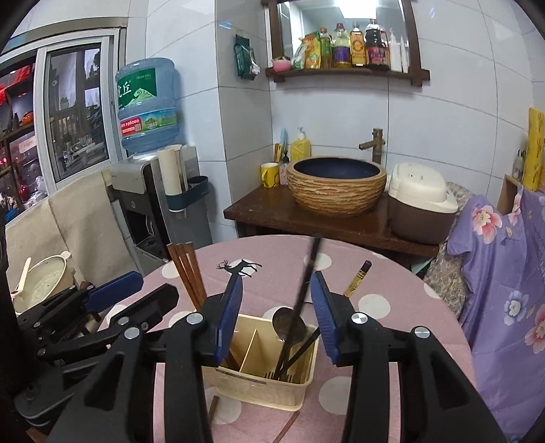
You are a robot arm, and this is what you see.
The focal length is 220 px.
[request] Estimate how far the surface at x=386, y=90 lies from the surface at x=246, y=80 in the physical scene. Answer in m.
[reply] That's roughly 0.622 meters.
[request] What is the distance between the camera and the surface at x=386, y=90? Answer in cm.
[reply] About 73.7 centimeters.
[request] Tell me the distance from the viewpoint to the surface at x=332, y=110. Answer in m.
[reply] About 0.901 meters from the camera.
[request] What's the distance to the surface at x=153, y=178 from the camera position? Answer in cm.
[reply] 68.6 centimeters from the camera.
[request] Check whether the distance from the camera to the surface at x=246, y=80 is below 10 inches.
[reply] nope
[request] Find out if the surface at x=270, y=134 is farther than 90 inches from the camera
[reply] nope
